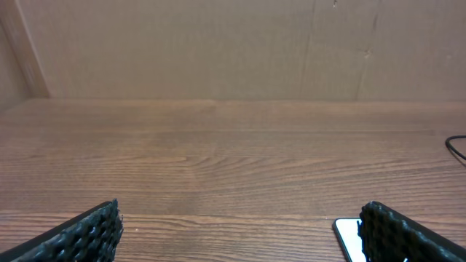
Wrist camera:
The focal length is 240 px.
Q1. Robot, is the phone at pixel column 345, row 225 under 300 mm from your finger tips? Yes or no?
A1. Yes.

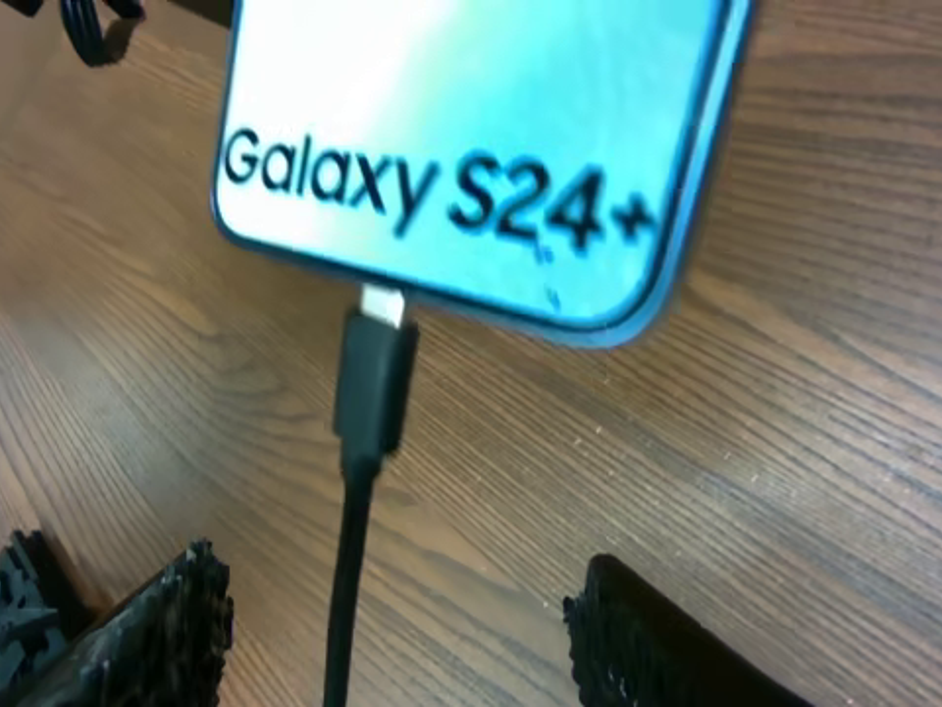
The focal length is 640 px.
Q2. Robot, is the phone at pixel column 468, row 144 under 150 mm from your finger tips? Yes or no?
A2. Yes.

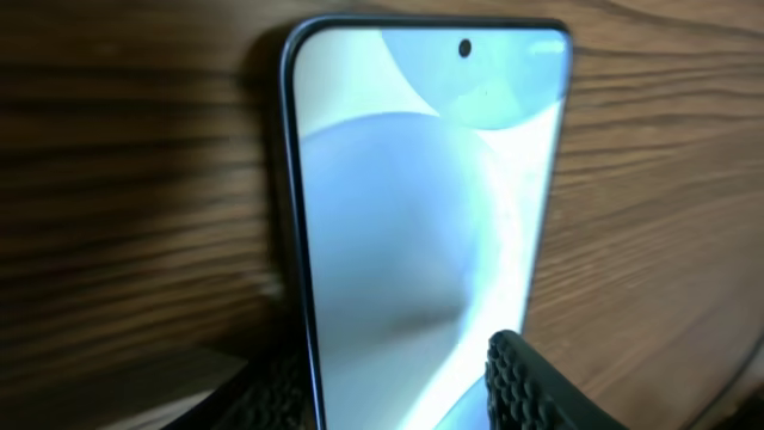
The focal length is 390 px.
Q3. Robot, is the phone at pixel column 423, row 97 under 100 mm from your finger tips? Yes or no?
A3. Yes.

